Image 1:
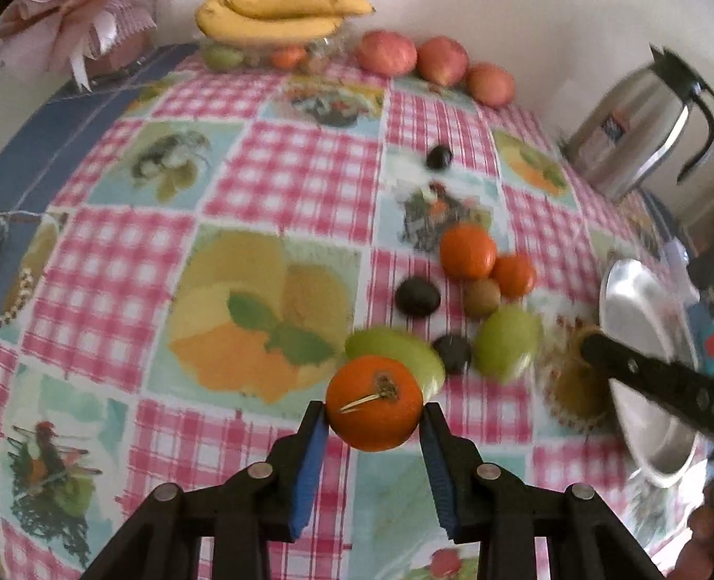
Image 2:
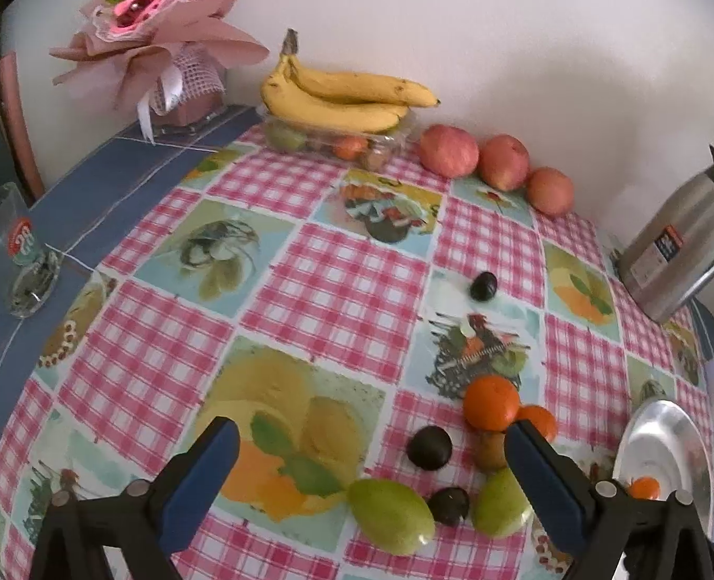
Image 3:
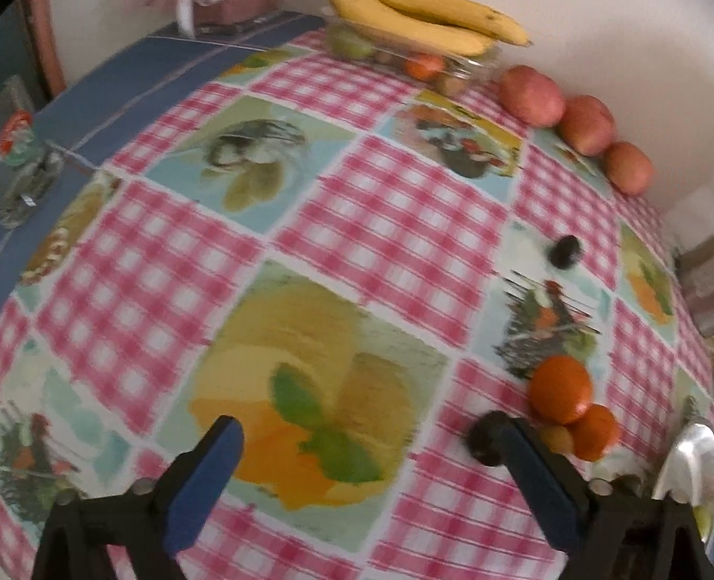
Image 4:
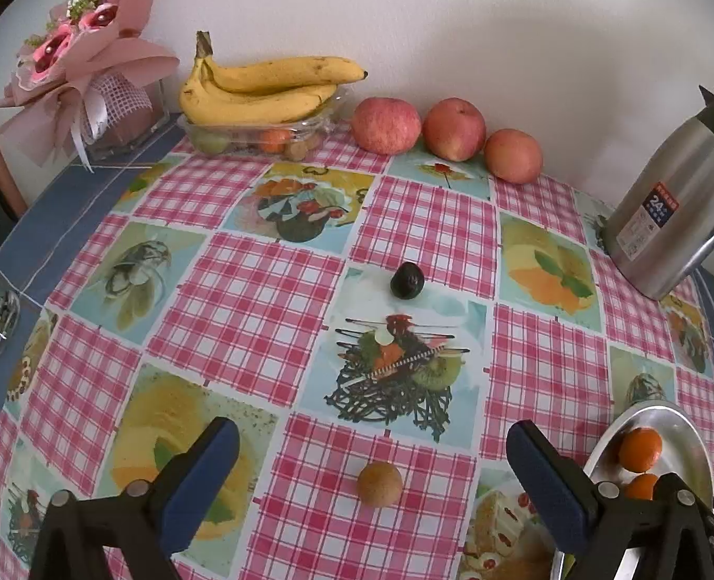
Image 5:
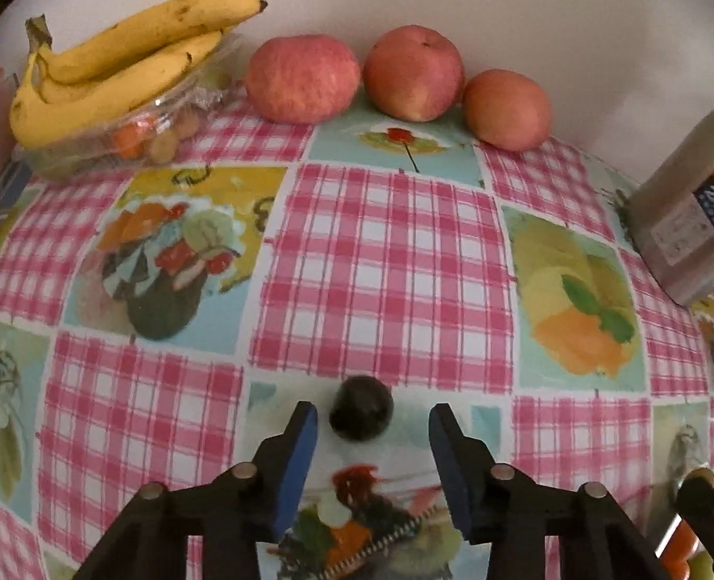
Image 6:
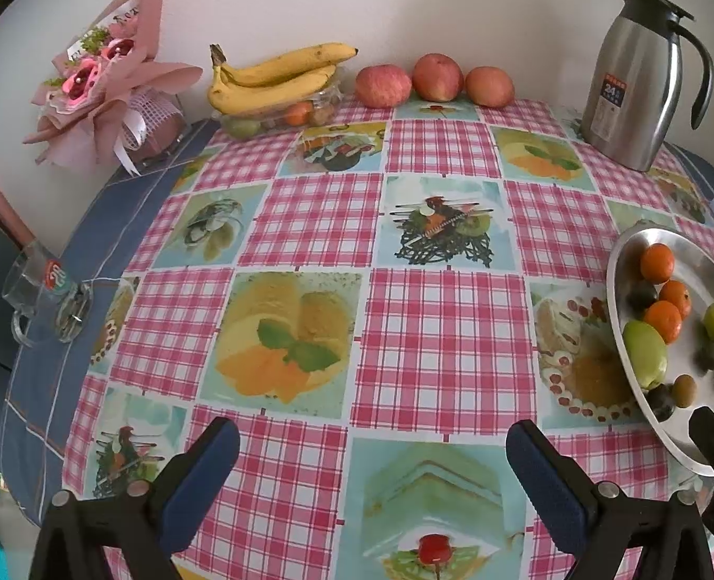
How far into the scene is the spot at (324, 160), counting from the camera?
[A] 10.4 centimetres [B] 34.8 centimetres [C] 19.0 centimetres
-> B
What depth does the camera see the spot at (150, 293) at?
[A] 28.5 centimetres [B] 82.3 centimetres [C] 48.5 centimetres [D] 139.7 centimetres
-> A
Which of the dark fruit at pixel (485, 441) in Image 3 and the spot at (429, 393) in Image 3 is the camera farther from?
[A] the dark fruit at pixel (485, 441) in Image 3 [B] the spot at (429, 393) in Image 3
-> B
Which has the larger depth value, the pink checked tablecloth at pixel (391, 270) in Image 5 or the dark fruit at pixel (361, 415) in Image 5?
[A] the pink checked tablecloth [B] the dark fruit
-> A
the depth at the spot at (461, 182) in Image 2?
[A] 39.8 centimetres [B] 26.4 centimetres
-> A
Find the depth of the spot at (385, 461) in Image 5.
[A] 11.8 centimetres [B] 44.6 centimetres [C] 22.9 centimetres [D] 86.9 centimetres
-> A
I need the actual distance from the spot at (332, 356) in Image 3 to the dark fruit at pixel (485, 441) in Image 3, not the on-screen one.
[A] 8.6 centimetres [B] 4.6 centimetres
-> A
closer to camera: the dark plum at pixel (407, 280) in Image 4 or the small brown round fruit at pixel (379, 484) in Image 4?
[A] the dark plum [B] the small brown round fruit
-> B
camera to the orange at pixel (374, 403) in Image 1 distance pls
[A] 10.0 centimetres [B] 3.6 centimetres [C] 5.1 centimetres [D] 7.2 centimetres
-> A
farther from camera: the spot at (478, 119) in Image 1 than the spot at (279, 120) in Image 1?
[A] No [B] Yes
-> B
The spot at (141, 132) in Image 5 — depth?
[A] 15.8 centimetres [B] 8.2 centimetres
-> A
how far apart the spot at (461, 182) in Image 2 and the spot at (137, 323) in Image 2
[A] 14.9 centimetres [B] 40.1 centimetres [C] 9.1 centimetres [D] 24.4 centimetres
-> B
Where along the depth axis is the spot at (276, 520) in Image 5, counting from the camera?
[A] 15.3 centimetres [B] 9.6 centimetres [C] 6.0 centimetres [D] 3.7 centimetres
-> C
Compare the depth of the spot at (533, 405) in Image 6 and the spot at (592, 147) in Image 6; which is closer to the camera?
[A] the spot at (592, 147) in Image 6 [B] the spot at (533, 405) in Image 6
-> B
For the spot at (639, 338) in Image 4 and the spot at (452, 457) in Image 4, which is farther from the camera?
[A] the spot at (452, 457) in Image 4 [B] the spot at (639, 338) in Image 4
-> B
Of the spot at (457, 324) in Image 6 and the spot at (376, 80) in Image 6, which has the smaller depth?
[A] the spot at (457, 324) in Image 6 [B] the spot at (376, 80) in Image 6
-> A
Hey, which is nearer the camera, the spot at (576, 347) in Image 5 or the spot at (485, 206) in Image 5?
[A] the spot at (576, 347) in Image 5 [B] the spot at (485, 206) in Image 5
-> A
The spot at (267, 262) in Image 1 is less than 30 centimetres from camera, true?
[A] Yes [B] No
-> A
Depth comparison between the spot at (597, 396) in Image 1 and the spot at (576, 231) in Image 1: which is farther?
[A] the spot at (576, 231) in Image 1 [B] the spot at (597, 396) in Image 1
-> A
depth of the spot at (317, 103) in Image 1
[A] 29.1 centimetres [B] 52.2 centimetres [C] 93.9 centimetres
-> A
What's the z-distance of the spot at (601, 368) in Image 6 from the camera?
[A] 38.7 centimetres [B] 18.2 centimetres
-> B
